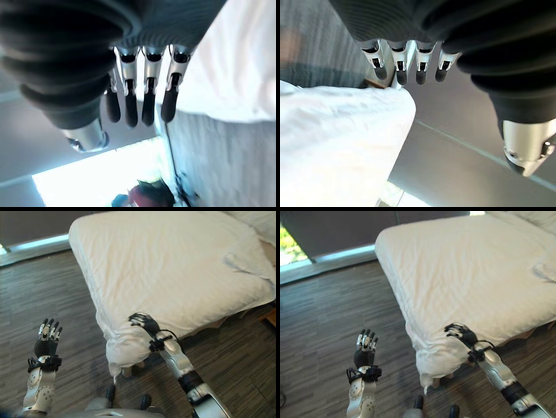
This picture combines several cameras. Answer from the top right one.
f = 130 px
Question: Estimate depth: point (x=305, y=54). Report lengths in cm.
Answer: 69.6

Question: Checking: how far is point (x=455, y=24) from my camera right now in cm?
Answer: 5.9

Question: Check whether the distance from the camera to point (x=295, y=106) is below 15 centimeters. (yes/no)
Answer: no

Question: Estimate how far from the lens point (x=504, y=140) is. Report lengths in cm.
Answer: 11.9

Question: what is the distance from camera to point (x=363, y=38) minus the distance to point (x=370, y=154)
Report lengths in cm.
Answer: -36.7

